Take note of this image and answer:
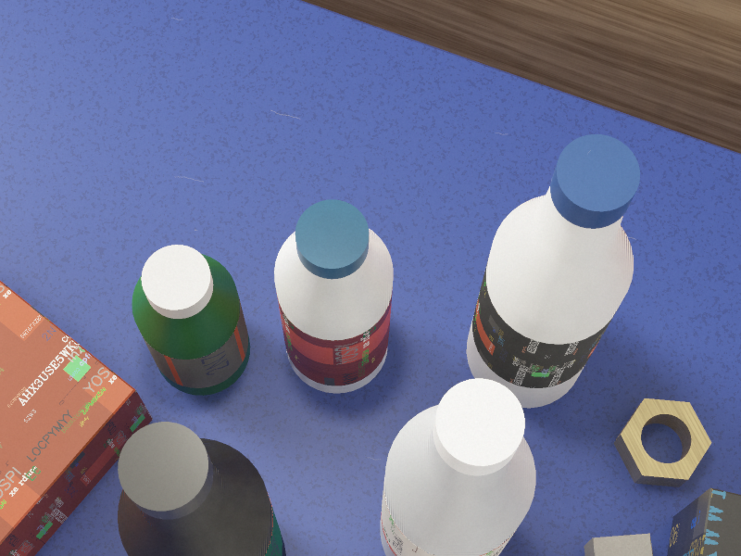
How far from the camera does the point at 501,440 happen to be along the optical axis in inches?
18.56

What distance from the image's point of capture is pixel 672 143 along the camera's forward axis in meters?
0.760

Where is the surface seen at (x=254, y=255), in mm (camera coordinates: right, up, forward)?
(-61, 12, 737)

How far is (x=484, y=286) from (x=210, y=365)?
0.458 ft

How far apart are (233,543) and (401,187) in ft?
0.893

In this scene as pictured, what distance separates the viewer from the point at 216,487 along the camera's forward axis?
0.496 metres

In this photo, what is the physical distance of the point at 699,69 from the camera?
34.10 inches

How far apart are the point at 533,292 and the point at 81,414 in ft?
0.724

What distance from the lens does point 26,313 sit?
663mm

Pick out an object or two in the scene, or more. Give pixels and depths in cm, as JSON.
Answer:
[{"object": "nut", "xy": [681, 424], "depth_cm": 69.5}]

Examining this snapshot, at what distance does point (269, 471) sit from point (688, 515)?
8.03 inches

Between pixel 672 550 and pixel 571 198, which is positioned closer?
pixel 571 198

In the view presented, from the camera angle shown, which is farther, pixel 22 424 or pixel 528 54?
pixel 528 54

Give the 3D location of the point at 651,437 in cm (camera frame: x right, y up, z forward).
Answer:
(14.1, -8.0, 70.8)

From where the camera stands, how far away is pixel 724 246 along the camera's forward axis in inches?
29.19

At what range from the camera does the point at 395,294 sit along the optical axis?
73.1 cm

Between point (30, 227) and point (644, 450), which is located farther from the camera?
point (30, 227)

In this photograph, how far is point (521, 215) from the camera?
1.885ft
